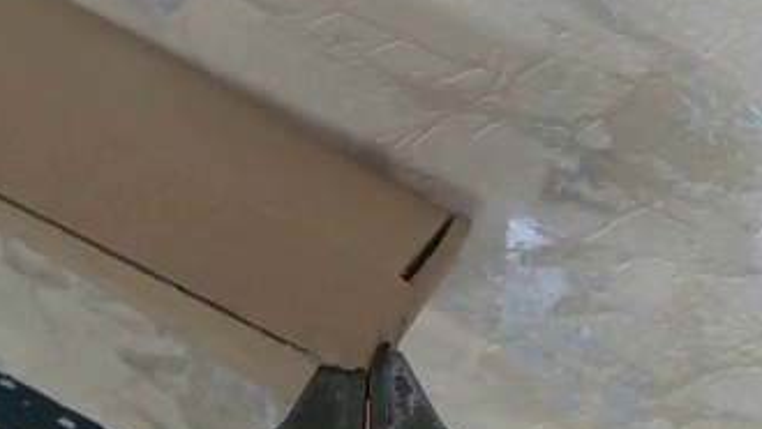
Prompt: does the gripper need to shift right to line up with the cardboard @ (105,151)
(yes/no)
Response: No

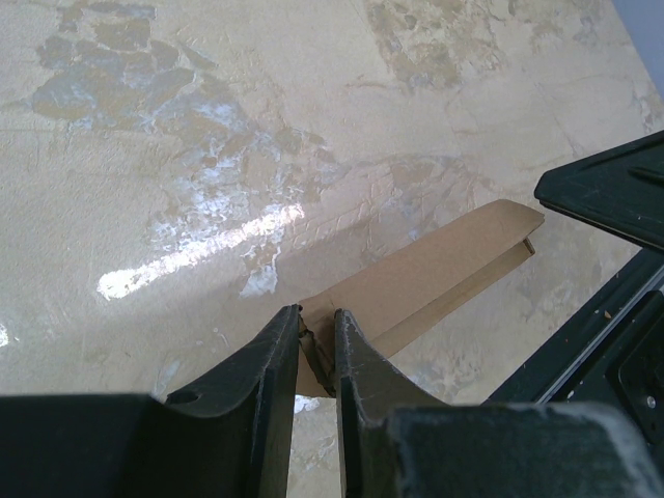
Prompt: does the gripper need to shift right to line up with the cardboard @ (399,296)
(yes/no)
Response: Yes

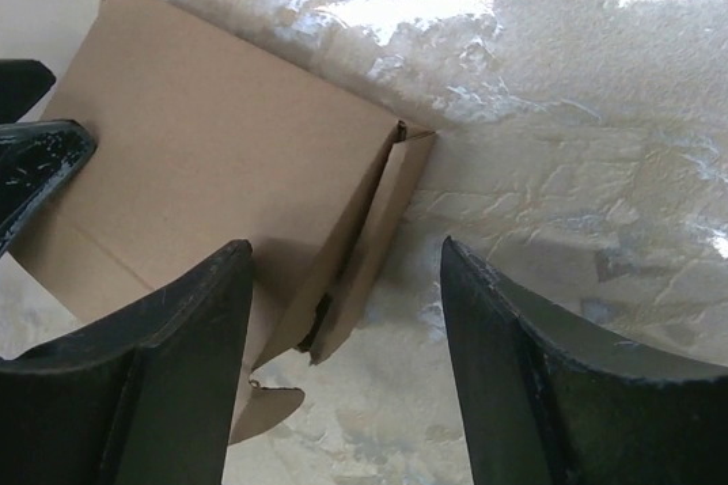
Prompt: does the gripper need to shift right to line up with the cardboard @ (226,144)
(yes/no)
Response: No

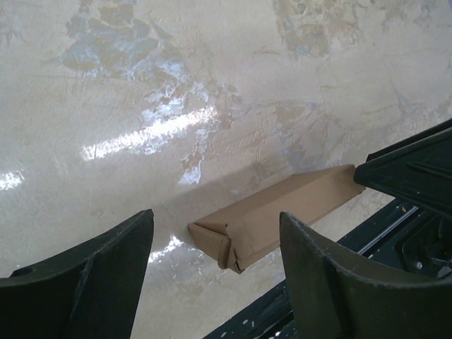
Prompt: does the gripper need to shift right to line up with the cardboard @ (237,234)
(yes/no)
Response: Yes

